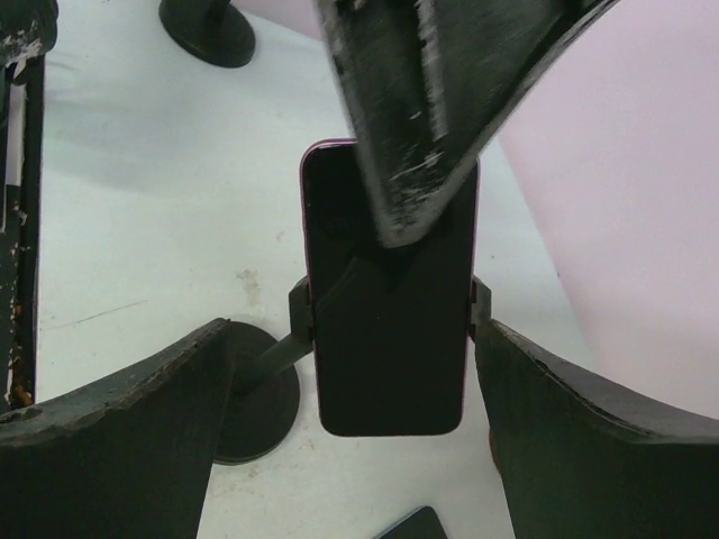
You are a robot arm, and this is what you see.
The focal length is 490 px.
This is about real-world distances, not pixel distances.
The spot at pixel x=660, y=514 and the spot at pixel x=556, y=418 sit about 2.9 centimeters from each other.
Measured in 3D, the distance from the spot at pixel x=282, y=284 to the spot at pixel x=626, y=191 is 54.8 centimeters.
Looking at the spot at pixel x=508, y=366 and the spot at pixel x=626, y=191, what sits nearer the lens is the spot at pixel x=508, y=366.
Measured in 3D, the distance from the spot at pixel x=63, y=74 to the spot at pixel x=508, y=366 is 48.1 centimeters.
Subtracting the depth of the spot at pixel x=556, y=418 from that of the spot at pixel x=282, y=284 gives 37.4 centimeters.
In camera coordinates, the spot at pixel x=52, y=289 has a depth of 34.6 centimeters.
